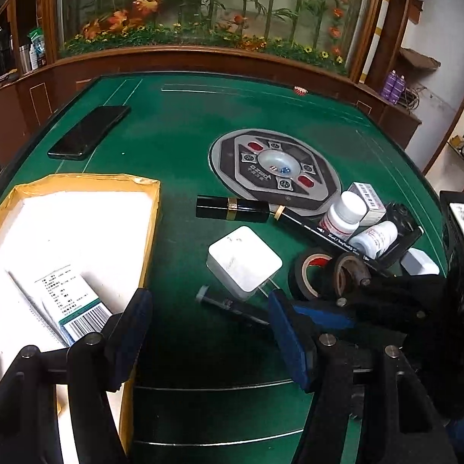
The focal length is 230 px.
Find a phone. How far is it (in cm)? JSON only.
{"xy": [82, 139], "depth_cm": 29.2}
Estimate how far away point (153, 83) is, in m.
0.463
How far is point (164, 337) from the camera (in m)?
0.160
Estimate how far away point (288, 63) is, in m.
0.951
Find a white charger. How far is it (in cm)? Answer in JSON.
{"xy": [239, 259], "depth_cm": 17.4}
